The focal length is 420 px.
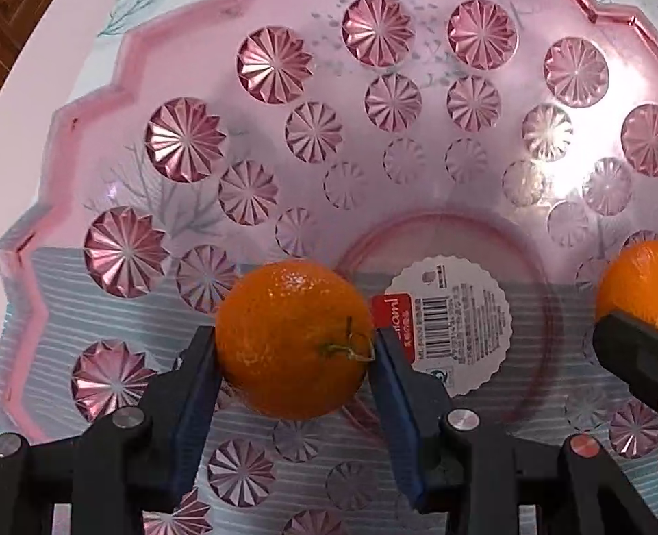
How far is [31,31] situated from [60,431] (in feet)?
4.200

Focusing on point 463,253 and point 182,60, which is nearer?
point 182,60

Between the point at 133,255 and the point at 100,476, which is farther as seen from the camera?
the point at 133,255

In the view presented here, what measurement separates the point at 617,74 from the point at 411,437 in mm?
158

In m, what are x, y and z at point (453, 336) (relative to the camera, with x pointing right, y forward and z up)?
(0.047, 0.152, -0.026)

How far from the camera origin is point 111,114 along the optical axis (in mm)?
116

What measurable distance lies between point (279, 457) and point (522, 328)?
10.3cm

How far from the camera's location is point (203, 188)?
139 mm

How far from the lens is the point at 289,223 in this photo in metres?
0.157

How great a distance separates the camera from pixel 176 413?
0.081m

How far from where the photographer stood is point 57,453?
0.067 metres

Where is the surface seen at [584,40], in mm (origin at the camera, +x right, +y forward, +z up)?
(107, 130, 88)

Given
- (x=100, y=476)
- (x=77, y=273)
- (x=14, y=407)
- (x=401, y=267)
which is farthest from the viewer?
(x=401, y=267)

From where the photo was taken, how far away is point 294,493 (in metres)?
0.127

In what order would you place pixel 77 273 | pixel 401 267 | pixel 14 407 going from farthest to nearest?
pixel 401 267
pixel 77 273
pixel 14 407

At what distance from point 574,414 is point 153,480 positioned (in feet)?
0.491

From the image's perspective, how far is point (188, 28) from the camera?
12.2 centimetres

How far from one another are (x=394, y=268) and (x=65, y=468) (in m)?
0.129

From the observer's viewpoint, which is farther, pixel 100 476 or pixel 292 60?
pixel 292 60

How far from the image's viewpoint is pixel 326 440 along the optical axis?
14.2 cm

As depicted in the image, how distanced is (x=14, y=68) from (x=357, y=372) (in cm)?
29.1

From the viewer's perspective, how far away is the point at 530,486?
0.068 metres

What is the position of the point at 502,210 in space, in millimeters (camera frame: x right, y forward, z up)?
(73, 164, 22)
